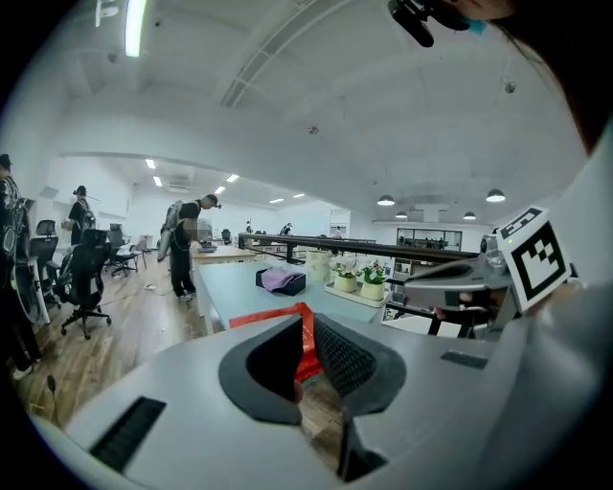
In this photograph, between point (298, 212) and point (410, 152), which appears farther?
point (298, 212)

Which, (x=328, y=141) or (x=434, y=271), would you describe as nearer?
(x=434, y=271)

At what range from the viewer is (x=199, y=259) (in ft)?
4.42

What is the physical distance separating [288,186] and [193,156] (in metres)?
1.94

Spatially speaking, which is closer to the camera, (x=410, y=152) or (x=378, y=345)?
(x=378, y=345)

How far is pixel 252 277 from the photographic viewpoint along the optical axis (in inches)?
35.31

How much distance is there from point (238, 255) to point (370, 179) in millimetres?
4779

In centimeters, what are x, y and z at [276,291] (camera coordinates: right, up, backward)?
(-16.1, -24.4, -70.3)

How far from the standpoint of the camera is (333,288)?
28.17 inches

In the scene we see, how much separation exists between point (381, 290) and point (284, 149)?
10.691 feet

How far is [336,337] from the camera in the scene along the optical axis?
0.08 metres

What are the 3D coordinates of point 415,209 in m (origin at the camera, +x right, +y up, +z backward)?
(4.526, 1.451, -5.223)

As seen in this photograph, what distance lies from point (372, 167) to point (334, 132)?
172.1cm

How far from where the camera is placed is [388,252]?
84.8 cm

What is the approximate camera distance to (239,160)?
7.512 feet

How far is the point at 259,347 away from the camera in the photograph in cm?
6.3

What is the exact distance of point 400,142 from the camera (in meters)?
2.64
